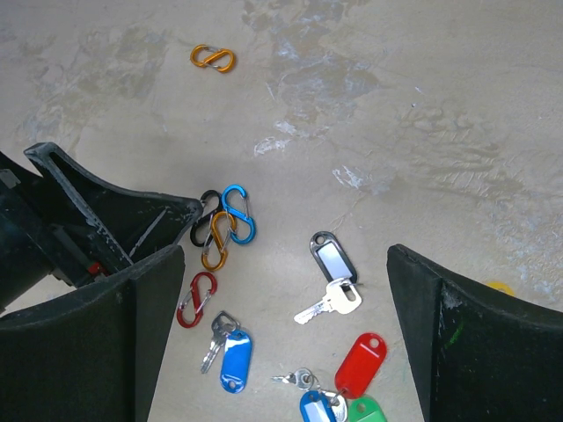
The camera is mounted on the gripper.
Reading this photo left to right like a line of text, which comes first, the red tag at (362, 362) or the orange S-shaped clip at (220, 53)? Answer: The orange S-shaped clip.
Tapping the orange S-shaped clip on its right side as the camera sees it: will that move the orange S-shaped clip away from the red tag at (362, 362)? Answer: Yes.
